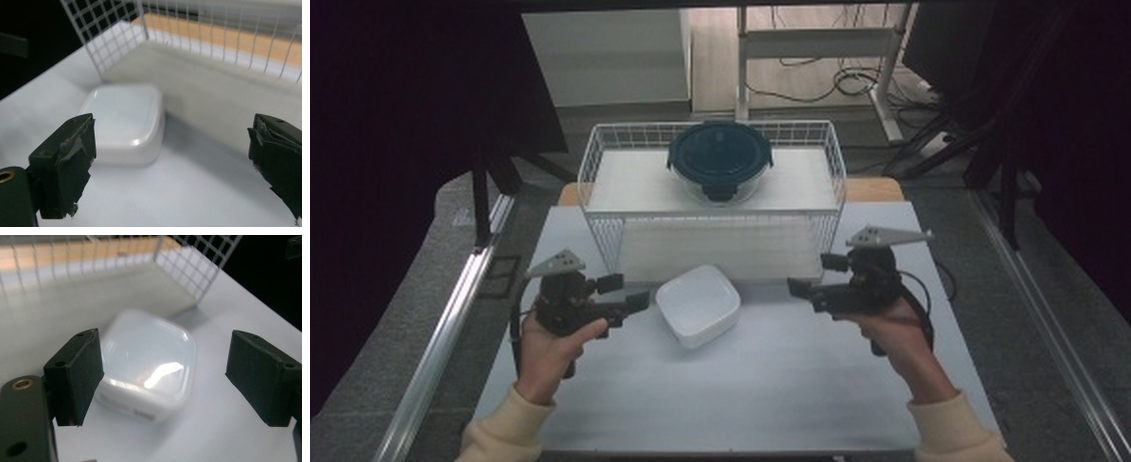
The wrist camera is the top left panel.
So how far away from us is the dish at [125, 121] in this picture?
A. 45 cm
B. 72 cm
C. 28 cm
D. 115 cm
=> C
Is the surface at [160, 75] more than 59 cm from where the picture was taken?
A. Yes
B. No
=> B
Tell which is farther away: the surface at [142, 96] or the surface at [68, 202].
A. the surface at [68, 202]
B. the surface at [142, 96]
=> B
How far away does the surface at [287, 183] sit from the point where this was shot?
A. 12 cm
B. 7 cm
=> B
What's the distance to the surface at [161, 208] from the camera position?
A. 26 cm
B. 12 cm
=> A
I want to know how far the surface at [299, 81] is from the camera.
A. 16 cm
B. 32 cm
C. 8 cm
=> B
